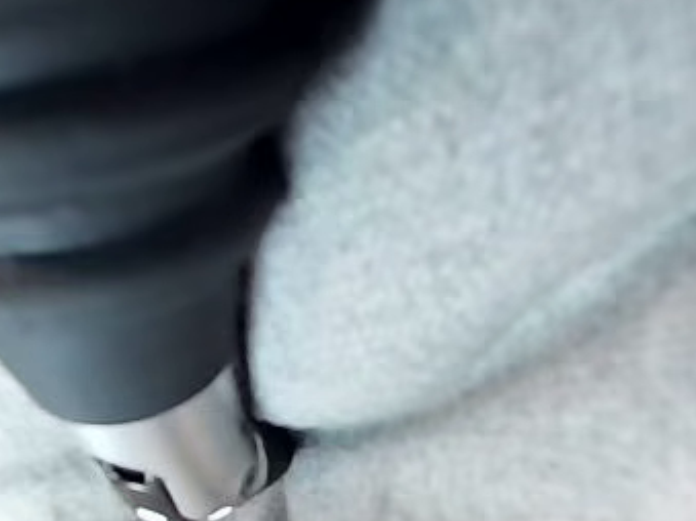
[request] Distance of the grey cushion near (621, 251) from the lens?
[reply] Roughly 6.5 centimeters from the viewpoint.
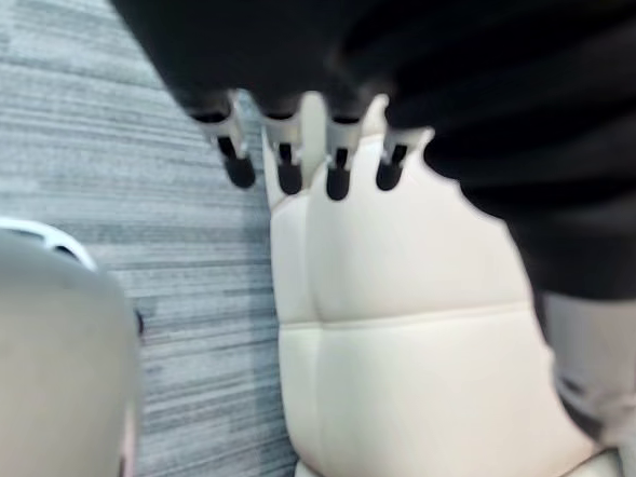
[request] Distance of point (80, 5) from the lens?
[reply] Roughly 57.9 centimeters from the viewpoint.
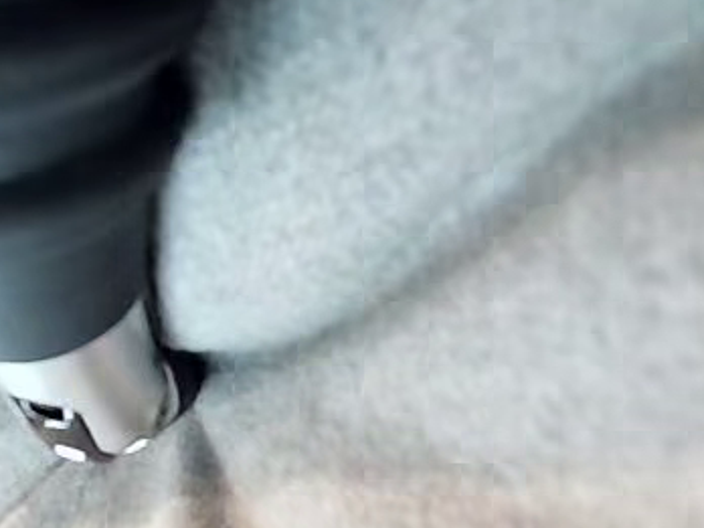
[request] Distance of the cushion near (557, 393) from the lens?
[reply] Roughly 6.7 centimeters from the viewpoint.
